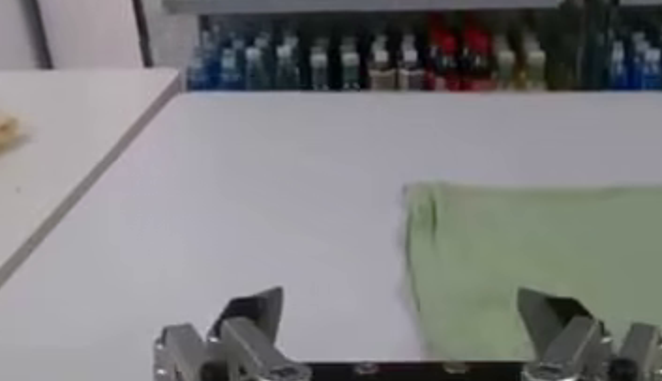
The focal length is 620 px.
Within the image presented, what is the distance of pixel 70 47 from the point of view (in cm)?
234.5

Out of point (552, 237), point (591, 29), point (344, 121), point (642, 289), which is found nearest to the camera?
point (642, 289)

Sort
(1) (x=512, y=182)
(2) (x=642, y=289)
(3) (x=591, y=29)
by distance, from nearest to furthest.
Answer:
1. (2) (x=642, y=289)
2. (1) (x=512, y=182)
3. (3) (x=591, y=29)

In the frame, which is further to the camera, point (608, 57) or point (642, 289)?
point (608, 57)

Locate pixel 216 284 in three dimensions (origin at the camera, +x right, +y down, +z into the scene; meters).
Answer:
(-0.066, 0.054, 0.367)

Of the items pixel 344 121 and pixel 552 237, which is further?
pixel 344 121

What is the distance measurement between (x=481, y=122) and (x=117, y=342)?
356mm

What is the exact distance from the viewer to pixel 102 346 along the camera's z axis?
328mm

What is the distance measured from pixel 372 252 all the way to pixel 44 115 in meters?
0.388

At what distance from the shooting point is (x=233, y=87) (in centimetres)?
150.4

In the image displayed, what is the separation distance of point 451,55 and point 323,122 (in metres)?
0.947

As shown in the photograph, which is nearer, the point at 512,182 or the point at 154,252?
the point at 154,252

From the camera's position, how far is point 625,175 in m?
0.457

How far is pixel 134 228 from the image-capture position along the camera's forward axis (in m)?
0.424

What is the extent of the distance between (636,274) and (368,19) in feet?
4.484

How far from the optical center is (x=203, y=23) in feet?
5.862

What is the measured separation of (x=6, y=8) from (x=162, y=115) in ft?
6.369

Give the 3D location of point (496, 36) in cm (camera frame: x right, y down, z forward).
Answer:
(41.8, -38.9, 152.9)

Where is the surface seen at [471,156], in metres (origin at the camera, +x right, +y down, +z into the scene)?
(0.113, -0.027, 0.492)

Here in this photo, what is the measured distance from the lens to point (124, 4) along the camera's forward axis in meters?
2.264

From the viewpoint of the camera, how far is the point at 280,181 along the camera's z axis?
1.545 feet

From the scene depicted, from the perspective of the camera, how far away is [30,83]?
0.688 m

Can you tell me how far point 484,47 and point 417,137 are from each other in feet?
3.226
